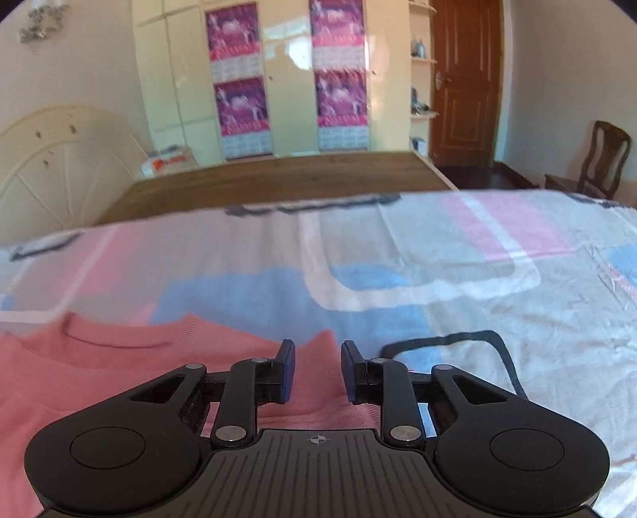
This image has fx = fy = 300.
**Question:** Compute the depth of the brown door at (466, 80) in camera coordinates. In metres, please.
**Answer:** 2.25 metres.

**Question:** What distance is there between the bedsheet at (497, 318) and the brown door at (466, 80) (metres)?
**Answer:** 3.13 metres.

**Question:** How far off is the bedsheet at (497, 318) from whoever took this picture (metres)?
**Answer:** 0.22 metres.

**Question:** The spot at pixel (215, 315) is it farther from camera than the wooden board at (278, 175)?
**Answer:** No.

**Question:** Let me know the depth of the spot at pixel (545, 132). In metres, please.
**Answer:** 1.94 metres.

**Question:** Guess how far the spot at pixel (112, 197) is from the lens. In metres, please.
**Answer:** 1.55 metres.

